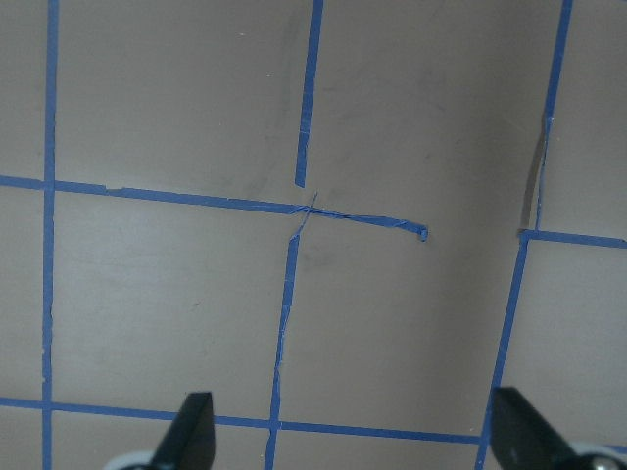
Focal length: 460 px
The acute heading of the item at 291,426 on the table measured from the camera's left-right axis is 6°.
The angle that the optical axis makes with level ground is 80°.
